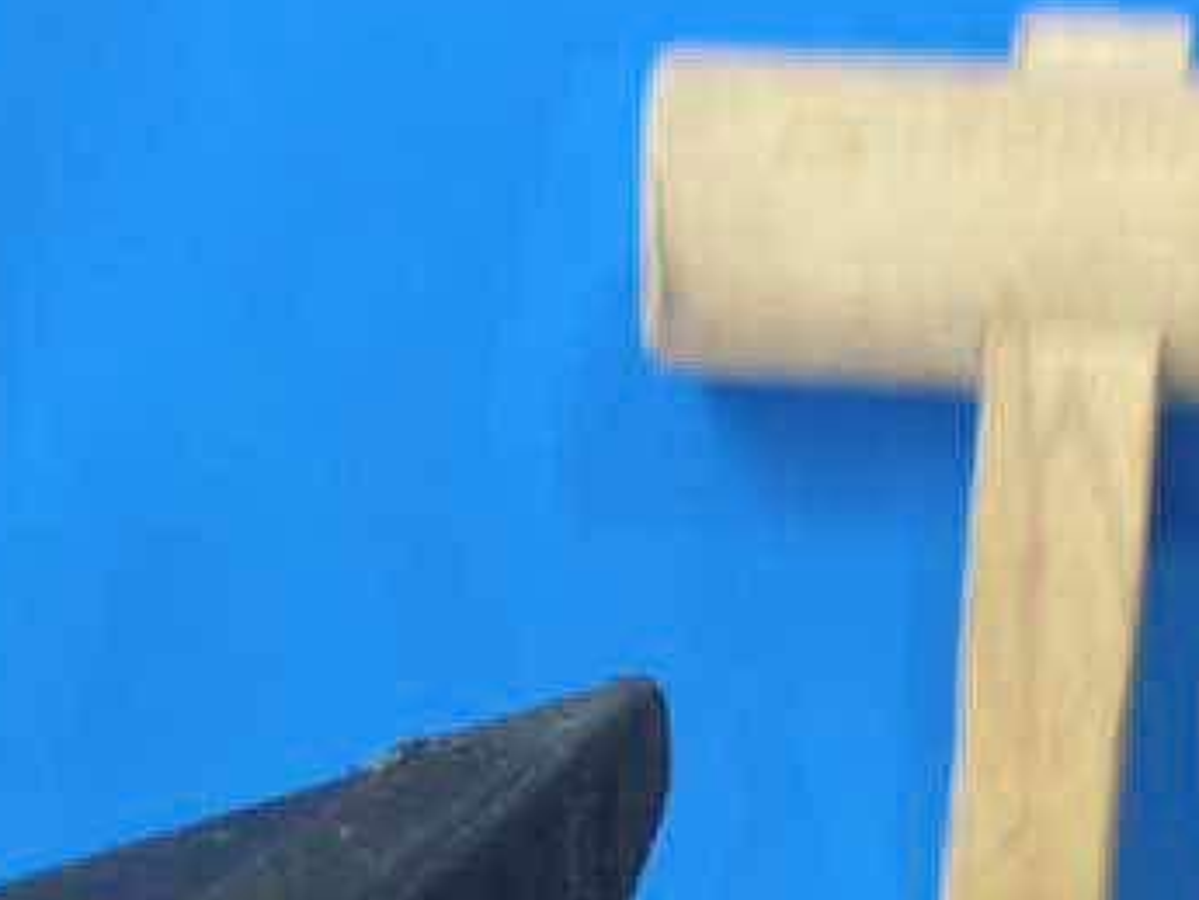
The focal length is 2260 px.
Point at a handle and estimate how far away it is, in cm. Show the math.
Pixel: (1040, 887)
Edge pixels: (952, 825), (1114, 839)
Size in pixels = sqrt((1114 - 952)**2 + (839 - 825)**2) = 163 px
Actual size ~ 1.9 cm
Distance = focal length * actual size / size in pixels = 2260 * 1.9 / 163 = 26.3 cm
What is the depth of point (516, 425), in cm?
31.2
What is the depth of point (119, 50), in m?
0.347
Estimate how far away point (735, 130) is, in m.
0.275
